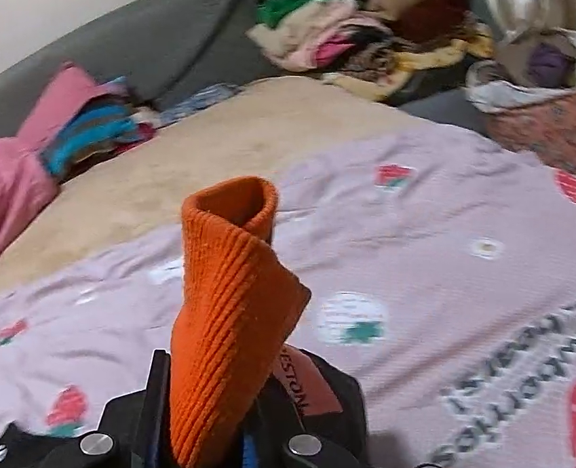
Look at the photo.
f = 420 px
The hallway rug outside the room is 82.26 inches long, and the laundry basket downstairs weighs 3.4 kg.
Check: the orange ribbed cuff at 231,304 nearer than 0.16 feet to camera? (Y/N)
N
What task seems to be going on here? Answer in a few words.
Handling clothes on a bed
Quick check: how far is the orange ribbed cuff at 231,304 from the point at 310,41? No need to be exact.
The point at 310,41 lies at a distance from the orange ribbed cuff at 231,304 of about 5 feet.
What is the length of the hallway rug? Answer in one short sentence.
The hallway rug is 82.26 inches long.
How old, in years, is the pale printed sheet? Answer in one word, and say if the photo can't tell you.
Unknown
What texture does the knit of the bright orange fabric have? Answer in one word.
Ribbed
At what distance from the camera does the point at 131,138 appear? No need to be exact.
The point at 131,138 lies at roughly 5 feet from the camera.
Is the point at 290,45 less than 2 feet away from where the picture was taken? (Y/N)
N
